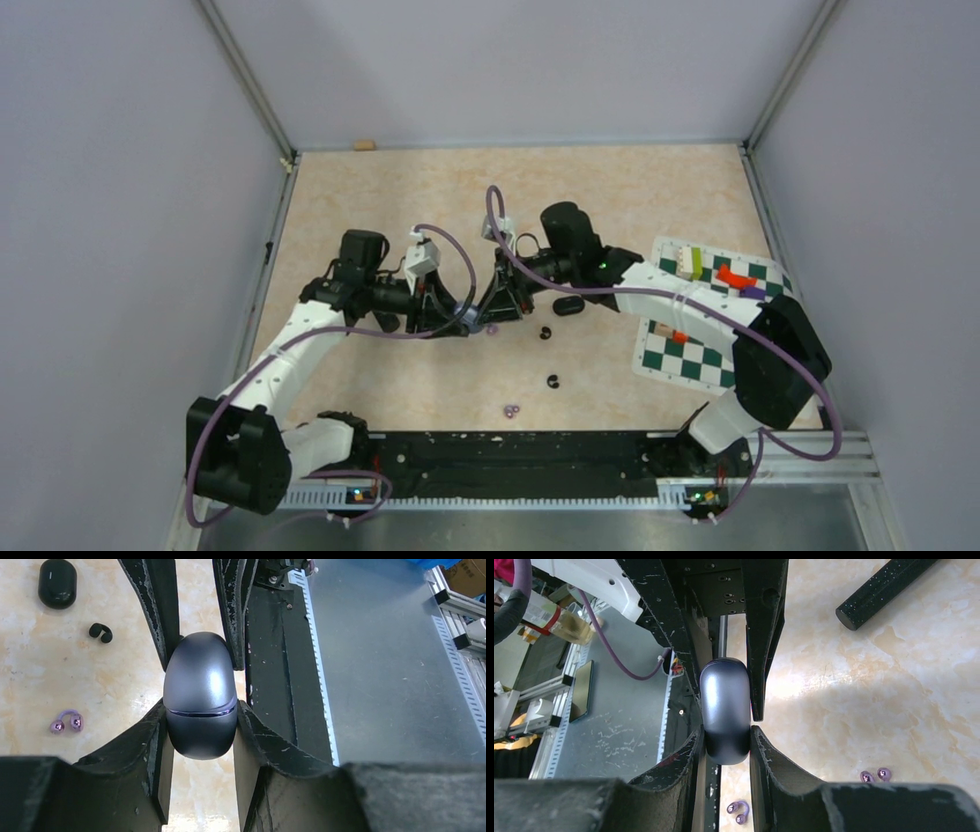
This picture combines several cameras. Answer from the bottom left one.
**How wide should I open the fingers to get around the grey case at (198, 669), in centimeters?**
2.8 centimeters

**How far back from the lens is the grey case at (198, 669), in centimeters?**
11.1 centimeters

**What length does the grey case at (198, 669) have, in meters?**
0.051 meters

